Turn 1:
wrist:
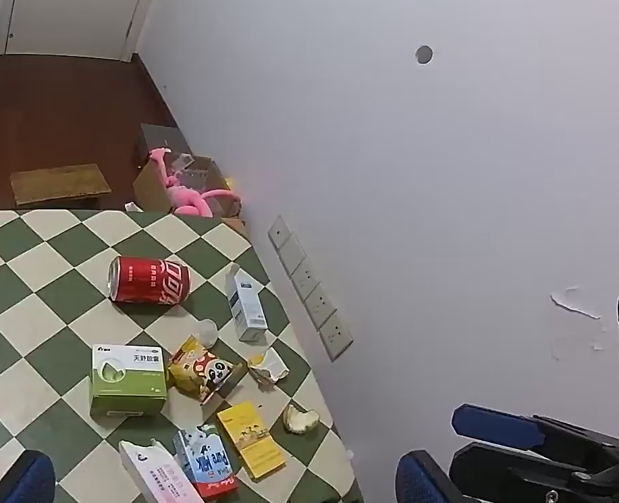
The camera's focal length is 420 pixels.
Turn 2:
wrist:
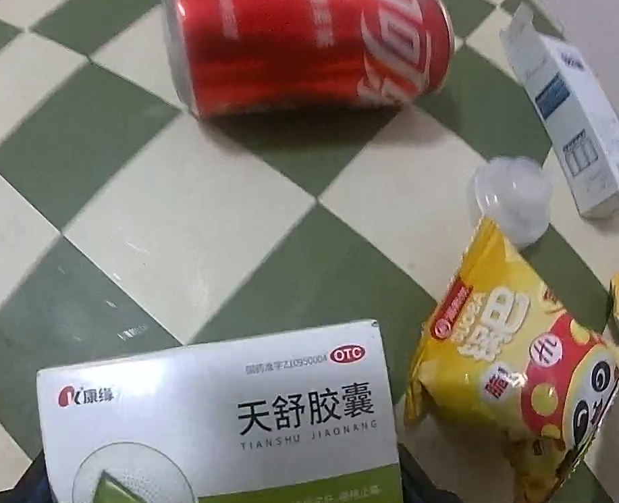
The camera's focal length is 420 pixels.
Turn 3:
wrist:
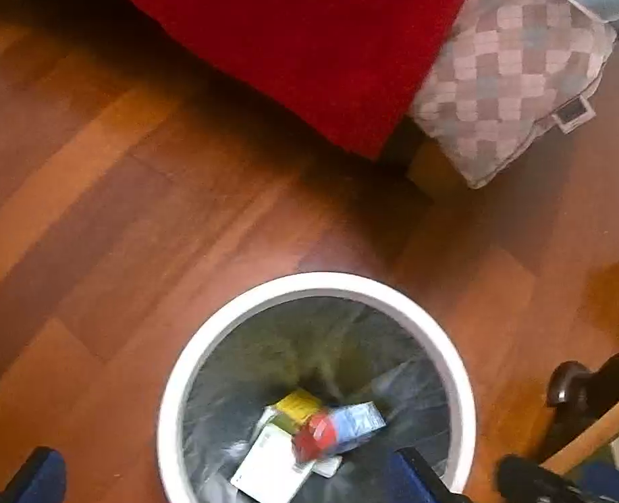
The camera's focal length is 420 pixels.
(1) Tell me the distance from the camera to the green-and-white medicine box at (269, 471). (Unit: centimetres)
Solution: The estimated depth of the green-and-white medicine box at (269, 471) from the camera is 40.5 centimetres.
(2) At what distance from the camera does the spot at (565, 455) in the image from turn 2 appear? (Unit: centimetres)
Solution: The spot at (565, 455) in the image from turn 2 sits 10.7 centimetres from the camera.
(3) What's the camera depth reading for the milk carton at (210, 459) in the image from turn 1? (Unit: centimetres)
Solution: Looking through the camera, the milk carton at (210, 459) in the image from turn 1 is about 42.4 centimetres away.
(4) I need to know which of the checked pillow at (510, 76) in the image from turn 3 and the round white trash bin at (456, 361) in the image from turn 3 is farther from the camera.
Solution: From the camera's viewpoint, the farther of the checked pillow at (510, 76) in the image from turn 3 and the round white trash bin at (456, 361) in the image from turn 3 is the checked pillow.
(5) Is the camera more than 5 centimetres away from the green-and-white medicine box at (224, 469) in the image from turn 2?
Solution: yes
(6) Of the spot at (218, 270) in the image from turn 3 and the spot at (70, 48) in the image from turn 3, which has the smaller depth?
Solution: The nearer to the camera, of the spot at (218, 270) in the image from turn 3 and the spot at (70, 48) in the image from turn 3, is the spot at (218, 270) in the image from turn 3.
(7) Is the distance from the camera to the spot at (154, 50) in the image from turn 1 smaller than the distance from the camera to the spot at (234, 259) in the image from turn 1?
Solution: no
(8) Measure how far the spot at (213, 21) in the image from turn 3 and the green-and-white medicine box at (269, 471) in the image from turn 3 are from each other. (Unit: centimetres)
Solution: The segment joining the spot at (213, 21) in the image from turn 3 and the green-and-white medicine box at (269, 471) in the image from turn 3 has a length of 65.0 centimetres.
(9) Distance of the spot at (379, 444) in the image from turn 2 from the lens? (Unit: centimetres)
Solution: From the lens, the spot at (379, 444) in the image from turn 2 is about 8.8 centimetres away.
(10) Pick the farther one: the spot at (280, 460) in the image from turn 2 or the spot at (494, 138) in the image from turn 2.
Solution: Of the spot at (280, 460) in the image from turn 2 and the spot at (494, 138) in the image from turn 2, the one sitting further away is the spot at (494, 138) in the image from turn 2.
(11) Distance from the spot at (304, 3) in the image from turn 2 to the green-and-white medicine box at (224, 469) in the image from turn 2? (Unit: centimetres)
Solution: The vector from the green-and-white medicine box at (224, 469) in the image from turn 2 to the spot at (304, 3) in the image from turn 2 has a length of 15.4 centimetres.
